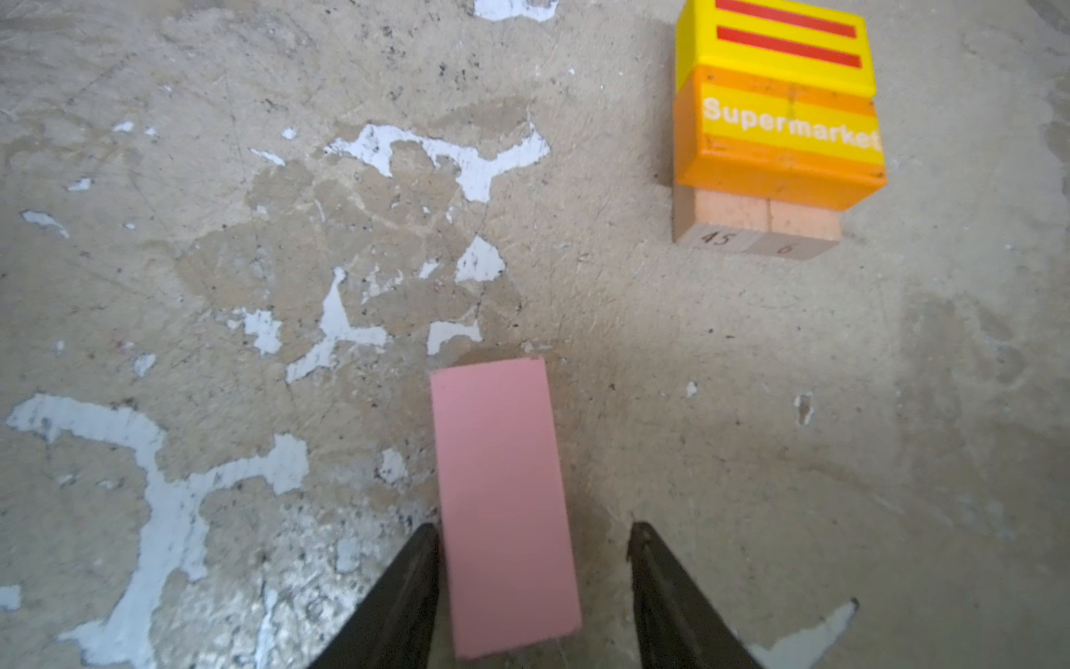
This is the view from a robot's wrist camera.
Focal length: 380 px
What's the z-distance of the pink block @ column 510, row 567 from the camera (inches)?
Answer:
3.4 inches
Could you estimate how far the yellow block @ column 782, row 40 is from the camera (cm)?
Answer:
11.2 centimetres
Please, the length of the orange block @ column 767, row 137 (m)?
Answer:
0.059 metres
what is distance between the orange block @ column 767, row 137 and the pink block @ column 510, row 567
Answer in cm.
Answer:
12.3 centimetres
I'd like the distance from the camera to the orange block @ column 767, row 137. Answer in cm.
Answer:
10.4 centimetres
